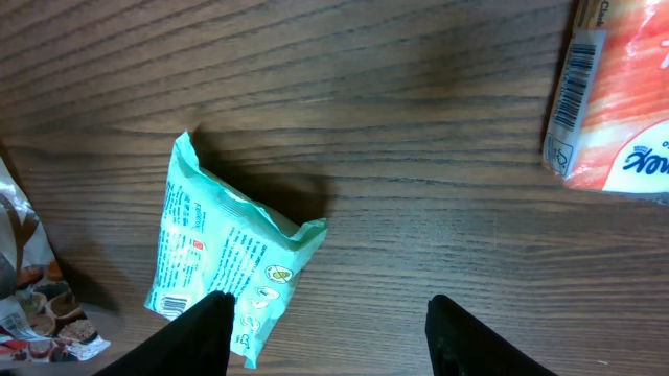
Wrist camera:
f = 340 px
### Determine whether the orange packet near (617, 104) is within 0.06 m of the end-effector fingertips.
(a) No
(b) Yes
(a)

